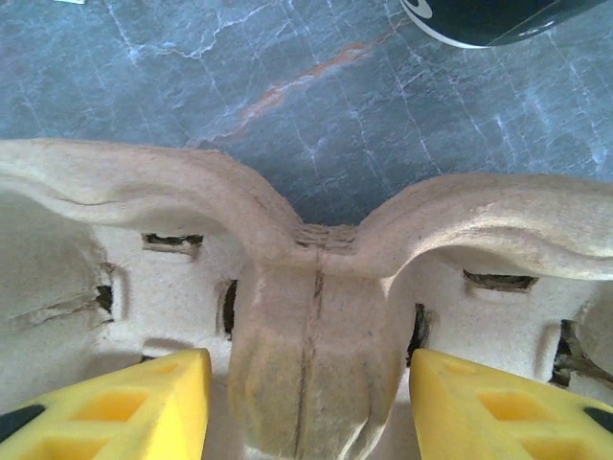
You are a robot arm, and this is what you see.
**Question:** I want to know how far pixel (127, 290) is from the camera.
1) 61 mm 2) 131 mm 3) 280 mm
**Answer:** 2) 131 mm

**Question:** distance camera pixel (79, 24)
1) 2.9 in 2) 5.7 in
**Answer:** 2) 5.7 in

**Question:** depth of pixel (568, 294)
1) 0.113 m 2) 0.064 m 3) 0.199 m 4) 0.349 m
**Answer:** 1) 0.113 m

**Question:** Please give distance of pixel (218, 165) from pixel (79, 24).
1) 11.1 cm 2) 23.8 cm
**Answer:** 1) 11.1 cm

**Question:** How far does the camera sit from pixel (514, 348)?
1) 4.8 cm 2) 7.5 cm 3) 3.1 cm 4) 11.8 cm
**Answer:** 4) 11.8 cm

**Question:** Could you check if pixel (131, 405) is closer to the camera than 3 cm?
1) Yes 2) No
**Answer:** 2) No

